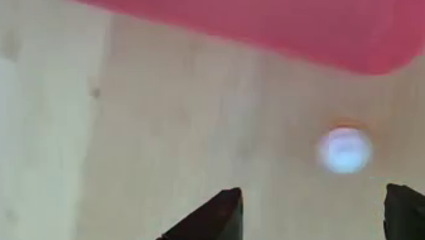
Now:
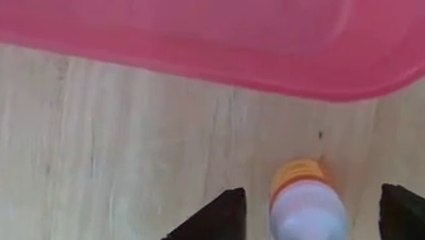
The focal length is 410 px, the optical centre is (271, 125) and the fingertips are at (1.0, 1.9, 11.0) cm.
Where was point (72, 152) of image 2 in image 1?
[200, 102]
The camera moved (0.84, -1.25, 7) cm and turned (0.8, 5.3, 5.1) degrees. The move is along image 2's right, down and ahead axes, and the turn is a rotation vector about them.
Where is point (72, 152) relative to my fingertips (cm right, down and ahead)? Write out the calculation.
Same point in image 1: (200, 102)
Lens distortion: small
With the camera's turn undone = (200, 102) rotated by (-0.8, -5.3, -5.1) degrees = (159, 116)
Parallax in x = 159 - 72 = 87 px
Pixels from centre = 159 - 271 = -112 px
Depth = (focal length * move right - pixels from centre * move ahead) / parallax = (410 * 0.84 - (-112) * 7) / 87 = (344.4 - (-784)) / 87 = 1128.4 / 87 = 13.0 cm
Right of the camera = (x - centre x) * depth / focal length = (72 - 271) * 13.0 / 410 = -6.3 cm
Down from the camera = (y - centre y) * depth / focal length = (152 - 125) * 13.0 / 410 = 0.9 cm
Offset = (right, down, depth) - fingertips = (-6.3, 0.9, 13.0) - (1.0, 1.9, 11.0) = (-7.3, -1.0, 2.0) cm
Would closing now pinch that exact spot? no
